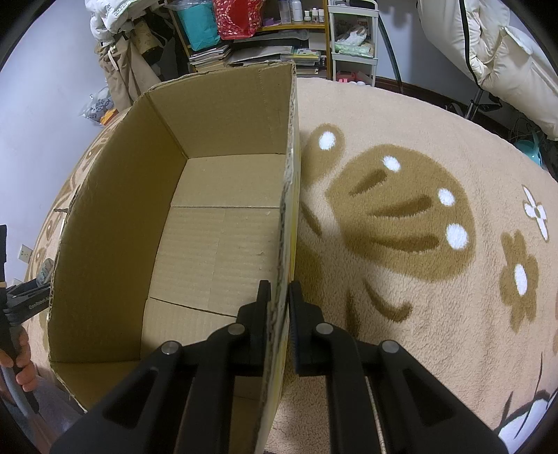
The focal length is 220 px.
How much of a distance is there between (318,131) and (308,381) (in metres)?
0.267

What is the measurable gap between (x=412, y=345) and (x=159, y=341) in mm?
226

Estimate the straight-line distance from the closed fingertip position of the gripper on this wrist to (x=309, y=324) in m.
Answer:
0.051

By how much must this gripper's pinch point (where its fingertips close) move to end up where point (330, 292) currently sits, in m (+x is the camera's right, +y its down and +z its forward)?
(0.041, 0.012, 0.037)

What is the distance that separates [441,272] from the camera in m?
0.154

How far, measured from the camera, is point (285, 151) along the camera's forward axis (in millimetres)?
223

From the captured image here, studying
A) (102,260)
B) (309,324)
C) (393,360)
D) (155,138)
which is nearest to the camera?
(393,360)

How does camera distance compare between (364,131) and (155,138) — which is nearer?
(155,138)

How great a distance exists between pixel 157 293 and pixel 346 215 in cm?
19.7

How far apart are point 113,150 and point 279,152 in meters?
0.169

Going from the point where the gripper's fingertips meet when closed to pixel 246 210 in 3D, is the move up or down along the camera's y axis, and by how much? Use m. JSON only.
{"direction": "up", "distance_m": 0.057}

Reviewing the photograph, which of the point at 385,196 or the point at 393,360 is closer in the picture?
the point at 393,360

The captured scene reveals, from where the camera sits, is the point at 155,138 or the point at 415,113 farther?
the point at 415,113

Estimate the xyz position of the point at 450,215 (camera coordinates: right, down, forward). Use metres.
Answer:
(0.181, -0.018, 0.173)

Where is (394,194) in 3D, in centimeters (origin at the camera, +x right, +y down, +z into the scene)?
(11.9, -3.8, 19.4)

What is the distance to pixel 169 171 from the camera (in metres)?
0.211

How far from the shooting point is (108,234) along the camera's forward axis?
0.437 feet

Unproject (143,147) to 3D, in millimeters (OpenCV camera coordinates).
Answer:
(-127, -80, 163)

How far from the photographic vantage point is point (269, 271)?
18.0 centimetres

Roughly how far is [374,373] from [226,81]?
21.2 cm

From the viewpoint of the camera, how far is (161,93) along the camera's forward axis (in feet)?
0.490

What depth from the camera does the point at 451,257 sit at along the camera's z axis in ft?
0.511

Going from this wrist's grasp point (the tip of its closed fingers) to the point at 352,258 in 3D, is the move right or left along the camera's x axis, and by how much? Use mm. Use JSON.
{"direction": "right", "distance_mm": 62}

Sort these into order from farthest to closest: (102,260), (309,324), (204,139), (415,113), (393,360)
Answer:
(415,113) → (204,139) → (102,260) → (309,324) → (393,360)

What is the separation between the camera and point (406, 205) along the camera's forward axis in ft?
0.614

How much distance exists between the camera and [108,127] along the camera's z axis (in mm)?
428

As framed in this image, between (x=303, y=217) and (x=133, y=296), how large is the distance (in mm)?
178
